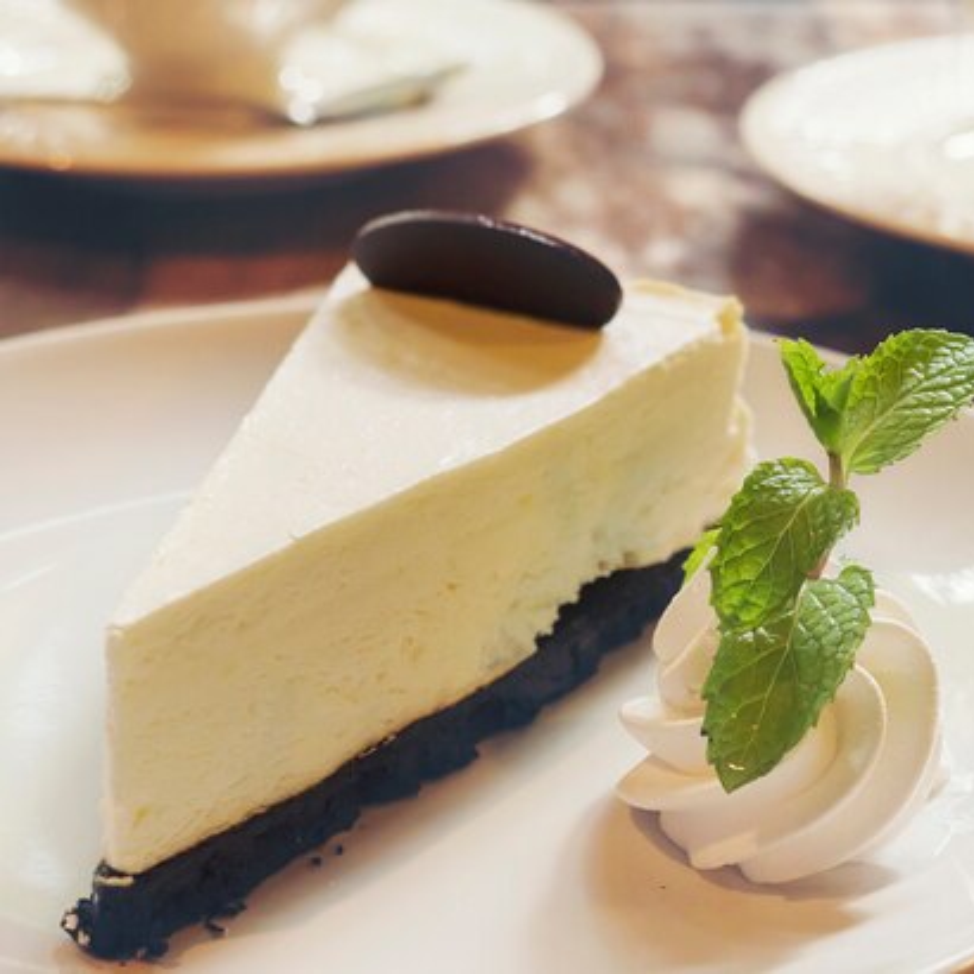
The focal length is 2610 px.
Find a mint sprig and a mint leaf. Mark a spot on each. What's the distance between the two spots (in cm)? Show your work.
Mint sprig: pixel (801, 535), depth ≈ 29.6 cm
Mint leaf: pixel (782, 675), depth ≈ 29.1 cm
Offset in the image plane ≈ 1.6 cm
Depth offset = 29.6 - 29.1 = 0.5 cm
Total distance = sqrt(offset in the image plane^2 + depth offset^2) = sqrt(1.6^2 + 0.5^2) = 1.7 cm
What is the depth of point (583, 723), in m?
0.334
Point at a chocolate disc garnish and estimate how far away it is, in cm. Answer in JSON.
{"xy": [488, 267], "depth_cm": 35.3}
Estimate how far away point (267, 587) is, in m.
0.304
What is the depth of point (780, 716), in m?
0.290
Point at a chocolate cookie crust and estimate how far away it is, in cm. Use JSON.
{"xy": [362, 778], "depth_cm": 32.2}
